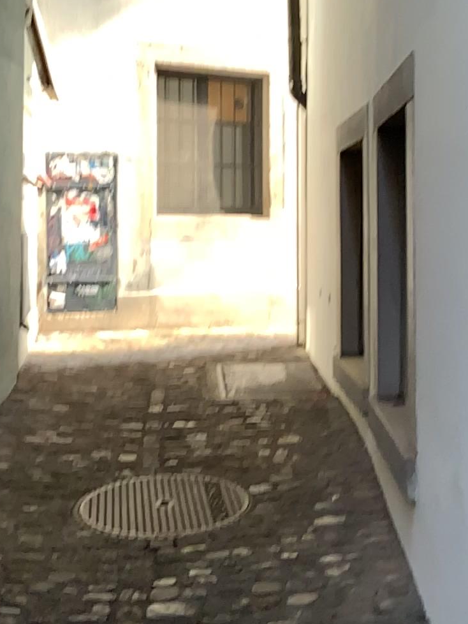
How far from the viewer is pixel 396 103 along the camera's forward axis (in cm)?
381

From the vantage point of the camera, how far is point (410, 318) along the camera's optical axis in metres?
3.53

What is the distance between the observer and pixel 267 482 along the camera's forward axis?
173 inches

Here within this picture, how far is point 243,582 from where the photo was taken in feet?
11.0

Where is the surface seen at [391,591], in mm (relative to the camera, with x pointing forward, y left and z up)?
(3220, -492, -864)

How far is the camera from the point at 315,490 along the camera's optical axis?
422cm

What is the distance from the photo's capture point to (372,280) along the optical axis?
4.34 m

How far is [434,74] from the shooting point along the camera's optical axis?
2692 millimetres

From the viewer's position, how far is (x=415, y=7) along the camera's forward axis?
3.22m

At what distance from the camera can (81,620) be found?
3103mm
